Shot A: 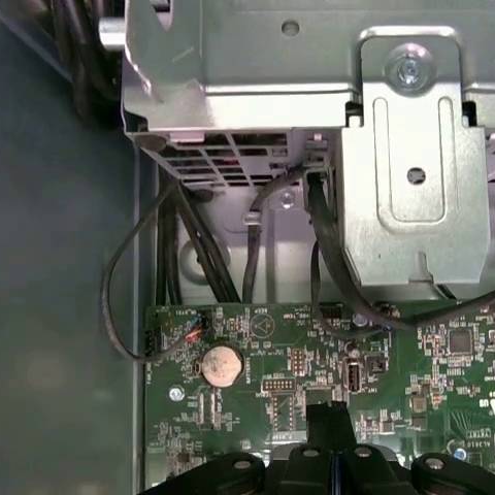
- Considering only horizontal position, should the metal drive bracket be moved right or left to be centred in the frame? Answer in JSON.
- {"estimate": "left"}
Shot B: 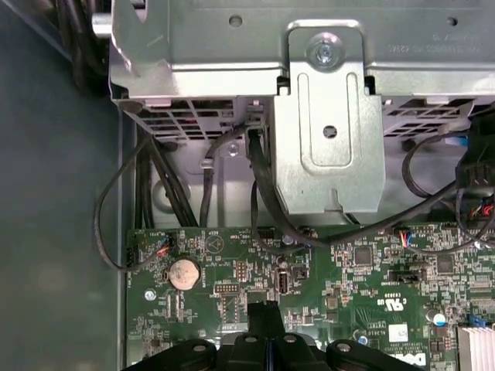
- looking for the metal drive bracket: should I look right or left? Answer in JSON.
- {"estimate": "right"}
